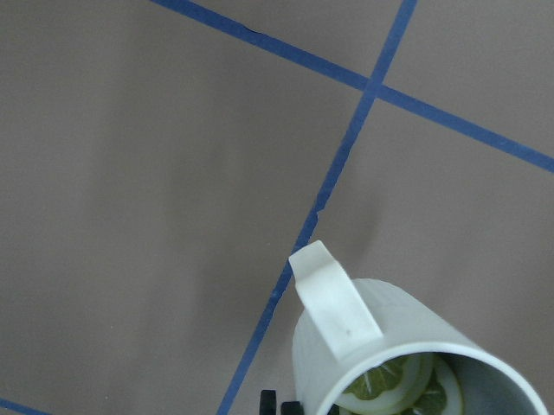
Q: How distant is the point at (150, 103) from the point at (219, 111)?
A. 2.9 inches B. 1.4 inches C. 4.1 inches D. 2.0 inches
A: D
Q: Taking depth into account, what's the distance between the point at (173, 86) and the point at (277, 91)?
A. 3.0 inches B. 6.4 inches
A: A
Q: Judge whether the point at (415, 373) lies more than 10 inches away from the camera.
A. Yes B. No
A: B
Q: Estimate the distance between the camera and the point at (219, 111).
A. 11.8 inches B. 3.3 inches C. 6.3 inches D. 1.8 inches
A: A
Q: how far apart the point at (371, 61) and the point at (415, 373)
A. 84.6 inches B. 17.8 inches C. 8.1 inches D. 38.8 inches
A: C
Q: How far does the camera sit from the point at (150, 103)?
A. 20.9 inches B. 66.9 inches C. 37.4 inches D. 11.7 inches
A: D
